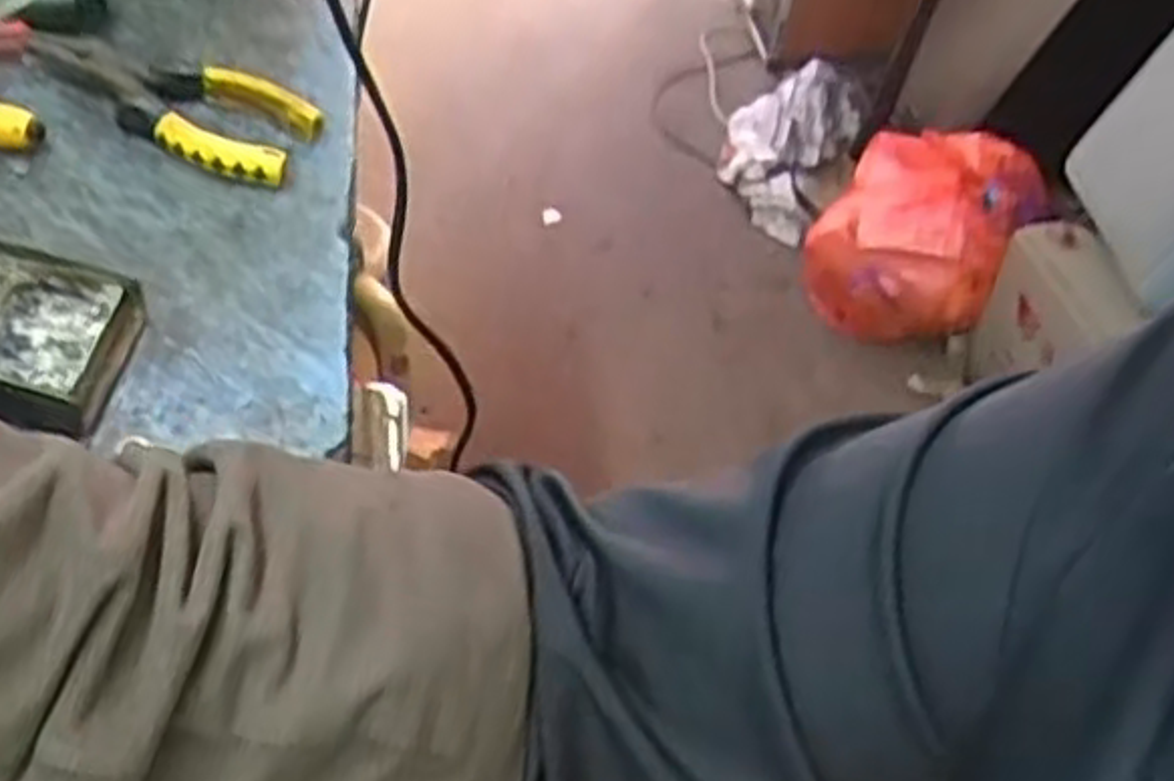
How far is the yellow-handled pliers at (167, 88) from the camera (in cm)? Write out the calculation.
Edges: (39, 33), (311, 140)
Actual size across the line of sight ≈ 13.6 cm
Size in the image = √((311 - 39)² + (140 - 33)²) = 292 px
Focal length ≈ 1300 px
Depth = focal length × actual size / size in the image = 1300 × 13.6 / 292 = 60.5 cm
